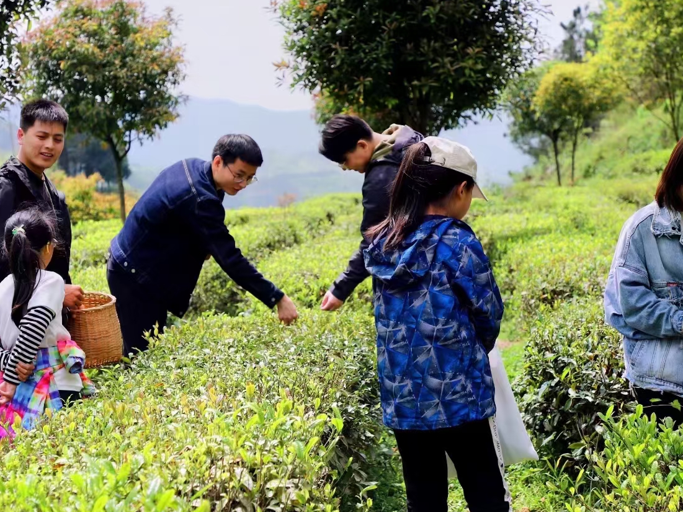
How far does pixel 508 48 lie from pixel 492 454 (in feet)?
24.5

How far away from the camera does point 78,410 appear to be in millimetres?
2810

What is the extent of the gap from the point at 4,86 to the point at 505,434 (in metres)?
6.68

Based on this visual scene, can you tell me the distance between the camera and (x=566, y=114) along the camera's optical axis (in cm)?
2779

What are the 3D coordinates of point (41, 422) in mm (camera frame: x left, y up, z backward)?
(1110, -617, -2755)

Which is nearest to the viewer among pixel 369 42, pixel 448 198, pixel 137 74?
pixel 448 198

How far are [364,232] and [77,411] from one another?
1.36 metres

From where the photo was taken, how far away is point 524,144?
144ft

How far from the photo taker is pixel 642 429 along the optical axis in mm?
2640

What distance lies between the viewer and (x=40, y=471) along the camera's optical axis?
223 cm

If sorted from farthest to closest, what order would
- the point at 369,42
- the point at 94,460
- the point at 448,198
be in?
the point at 369,42
the point at 448,198
the point at 94,460

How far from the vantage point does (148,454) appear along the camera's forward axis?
2.14 metres

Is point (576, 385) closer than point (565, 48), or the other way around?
point (576, 385)

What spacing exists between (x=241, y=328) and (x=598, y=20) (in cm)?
3737

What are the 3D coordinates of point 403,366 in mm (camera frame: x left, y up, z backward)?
(-204, -363, -2480)

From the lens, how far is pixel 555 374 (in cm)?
384

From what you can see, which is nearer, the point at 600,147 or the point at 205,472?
the point at 205,472

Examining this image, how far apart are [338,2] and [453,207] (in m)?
6.74

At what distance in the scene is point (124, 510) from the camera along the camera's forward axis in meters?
1.84

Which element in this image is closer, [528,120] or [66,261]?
[66,261]

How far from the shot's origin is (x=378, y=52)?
8609 millimetres

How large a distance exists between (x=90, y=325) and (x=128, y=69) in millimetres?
9947

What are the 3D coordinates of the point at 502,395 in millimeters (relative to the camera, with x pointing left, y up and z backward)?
(-565, -488, -2647)
